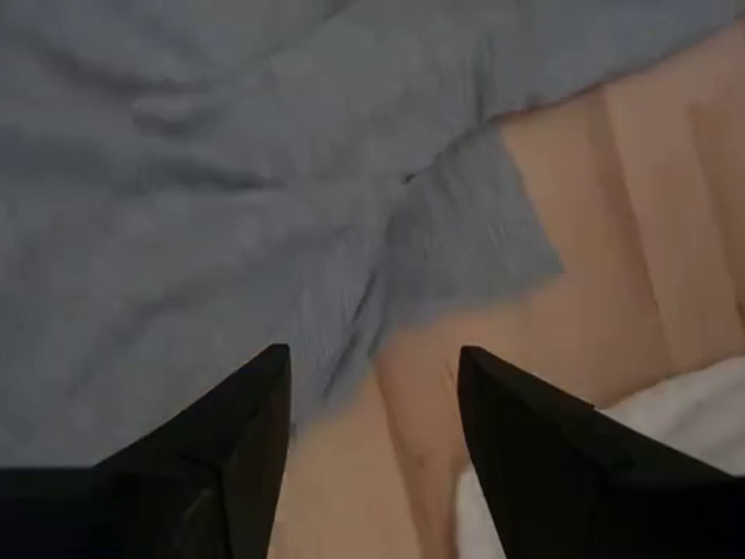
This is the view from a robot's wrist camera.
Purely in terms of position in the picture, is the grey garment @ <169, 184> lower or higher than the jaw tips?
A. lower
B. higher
B.

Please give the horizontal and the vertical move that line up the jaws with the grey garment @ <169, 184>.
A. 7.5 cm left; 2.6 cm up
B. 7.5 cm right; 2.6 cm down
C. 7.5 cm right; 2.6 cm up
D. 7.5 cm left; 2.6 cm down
A.

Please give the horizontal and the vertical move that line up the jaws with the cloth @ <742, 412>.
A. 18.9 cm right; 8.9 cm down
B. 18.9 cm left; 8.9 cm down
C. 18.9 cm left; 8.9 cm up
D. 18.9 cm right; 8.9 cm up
A.

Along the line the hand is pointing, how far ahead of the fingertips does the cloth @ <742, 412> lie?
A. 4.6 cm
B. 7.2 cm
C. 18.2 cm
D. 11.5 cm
D.

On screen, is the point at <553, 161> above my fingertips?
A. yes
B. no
A.

